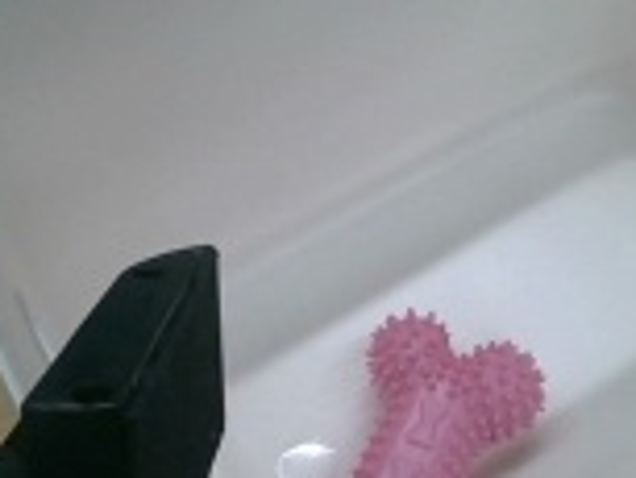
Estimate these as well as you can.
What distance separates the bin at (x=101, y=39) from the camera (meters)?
Approximately 0.236 meters

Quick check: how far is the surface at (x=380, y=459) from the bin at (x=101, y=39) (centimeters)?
Approximately 14.1 centimeters

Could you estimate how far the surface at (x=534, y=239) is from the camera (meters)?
Approximately 0.335 meters

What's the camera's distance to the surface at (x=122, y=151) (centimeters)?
Approximately 26.6 centimeters

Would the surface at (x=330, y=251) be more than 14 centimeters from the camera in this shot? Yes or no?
Yes

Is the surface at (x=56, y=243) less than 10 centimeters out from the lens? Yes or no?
No

